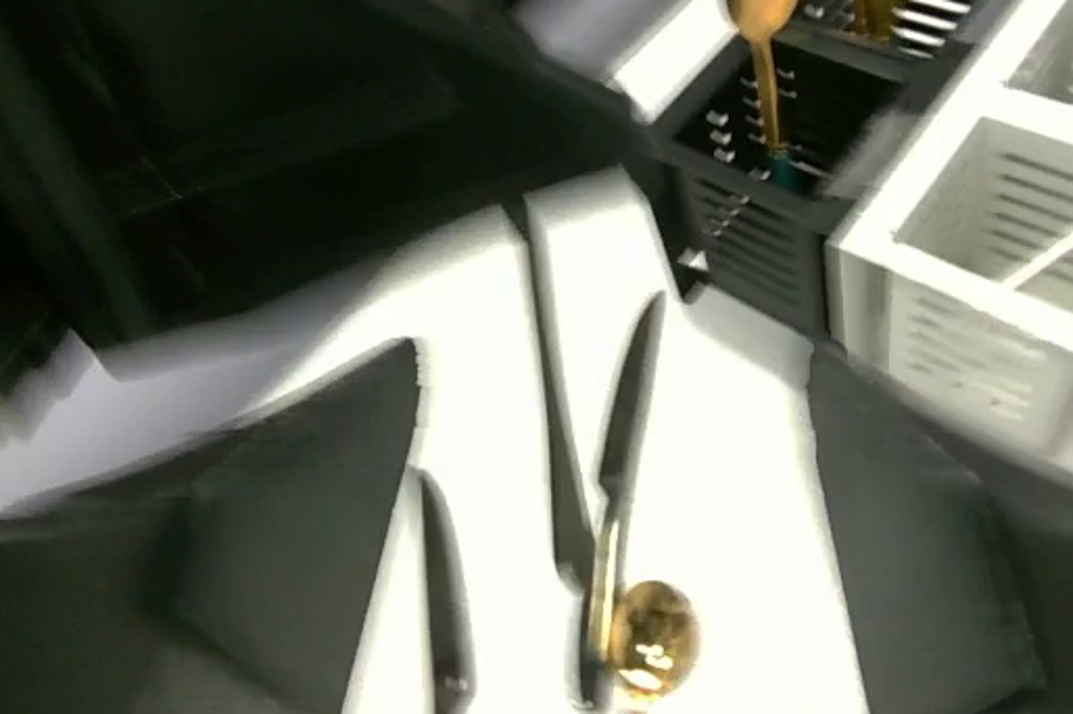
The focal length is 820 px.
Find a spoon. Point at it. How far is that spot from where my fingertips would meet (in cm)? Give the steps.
Where the fingertips would meet: pixel (609, 361), depth ≈ 14.9 cm
Spoon: pixel (652, 637), depth ≈ 34.8 cm
Ahead = object depth - fingertip depth = 34.8 - 14.9 = 19.9 cm
Right of the fingertips ≈ 1.1 cm
Down from the fingertips ≈ 14.3 cm
Total distance = sqrt(ahead^2 + right^2 + down^2) = sqrt(19.9^2 + 1.1^2 + 14.3^2) = 24.5 cm
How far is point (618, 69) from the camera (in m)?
0.601
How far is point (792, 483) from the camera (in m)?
0.393
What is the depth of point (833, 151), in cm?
40.9
